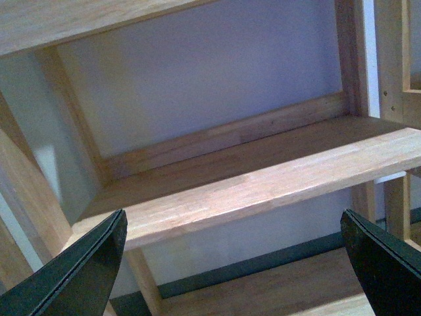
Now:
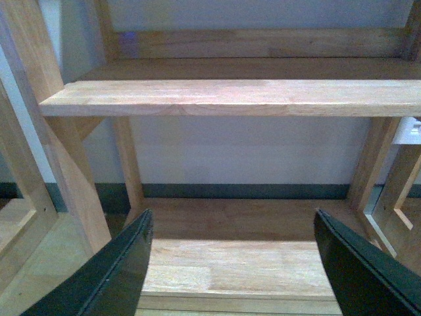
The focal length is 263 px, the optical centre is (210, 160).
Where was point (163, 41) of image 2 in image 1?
[147, 156]
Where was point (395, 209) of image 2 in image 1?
[406, 239]
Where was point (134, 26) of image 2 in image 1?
[119, 150]
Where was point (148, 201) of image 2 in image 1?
[167, 302]
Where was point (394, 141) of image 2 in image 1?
[376, 182]
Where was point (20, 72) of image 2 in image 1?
[35, 238]
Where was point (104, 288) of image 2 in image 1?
on the gripper
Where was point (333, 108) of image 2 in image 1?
[308, 192]
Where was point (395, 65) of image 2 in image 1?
[347, 125]
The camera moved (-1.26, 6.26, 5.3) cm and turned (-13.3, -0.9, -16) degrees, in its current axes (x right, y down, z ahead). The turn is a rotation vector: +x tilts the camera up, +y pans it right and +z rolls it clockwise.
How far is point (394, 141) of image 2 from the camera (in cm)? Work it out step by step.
Match in image 1: (376, 182)
Lens distortion: small
With the camera's turn undone = (376, 182) rotated by (13.3, 0.9, 16) degrees = (376, 167)
Disparity in y = 167 - 141 = 26 px
Pixels from centre = 167 - 160 = 7 px
Depth = (focal length * move down - pixels from centre * move ahead) / disparity = (263 * 6.26 - 7 * 5.3) / 26 = (1646.38 - 37.1) / 26 = 1609.28 / 26 = 61.9 cm
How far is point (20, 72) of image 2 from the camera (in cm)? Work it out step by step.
Match in image 1: (35, 238)
Lens distortion: small
With the camera's turn undone = (35, 238) rotated by (13.3, 0.9, 16) degrees = (38, 127)
Disparity in y = 127 - 72 = 55 px
Pixels from centre = 127 - 160 = -33 px
Depth = (focal length * move down - pixels from centre * move ahead) / disparity = (263 * 6.26 - (-33) * 5.3) / 55 = (1646.38 - (-174.9)) / 55 = 1821.28 / 55 = 33.1 cm
